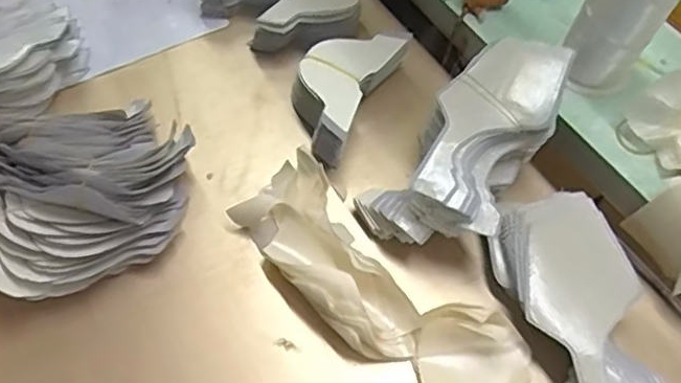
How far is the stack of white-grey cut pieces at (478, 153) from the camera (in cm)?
56.8
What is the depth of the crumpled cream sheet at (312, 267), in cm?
54.2
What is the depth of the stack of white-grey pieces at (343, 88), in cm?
63.4
